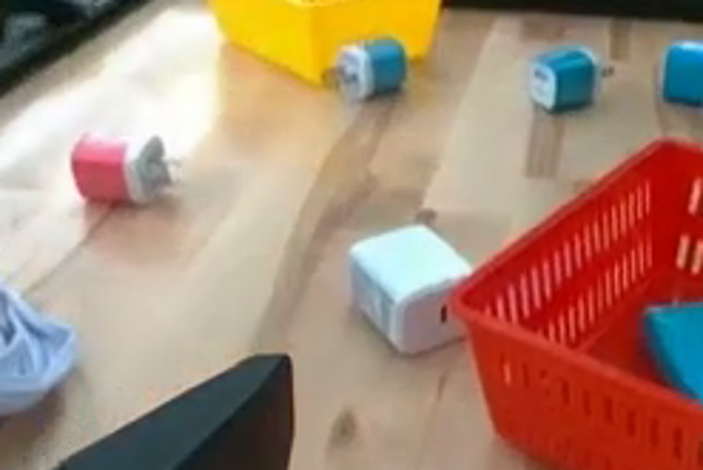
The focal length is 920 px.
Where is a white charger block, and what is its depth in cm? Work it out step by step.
Location: (408, 269)
Edges: (395, 232), (434, 349)
Size in the image = sqrt((434 - 395)**2 + (349 - 232)**2) = 123 px
Real size ~ 5.0 cm
Depth = focal length * real size / size in the image = 920 * 5.0 / 123 = 37.4 cm
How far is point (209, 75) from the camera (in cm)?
58.8
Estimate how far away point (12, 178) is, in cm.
46.3
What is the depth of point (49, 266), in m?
0.394
